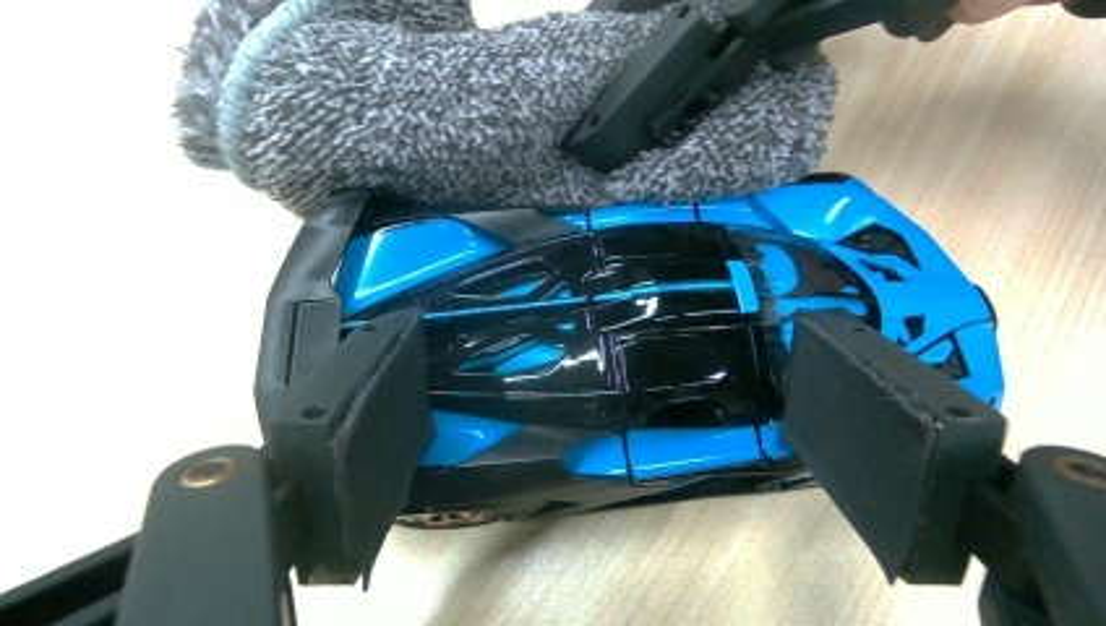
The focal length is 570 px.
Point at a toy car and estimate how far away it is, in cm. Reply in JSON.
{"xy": [609, 314], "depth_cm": 11.2}
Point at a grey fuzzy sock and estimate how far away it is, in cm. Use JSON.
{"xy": [366, 95], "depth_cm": 11.5}
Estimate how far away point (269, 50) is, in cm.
11.3
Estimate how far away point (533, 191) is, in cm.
12.7
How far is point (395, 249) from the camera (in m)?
0.118
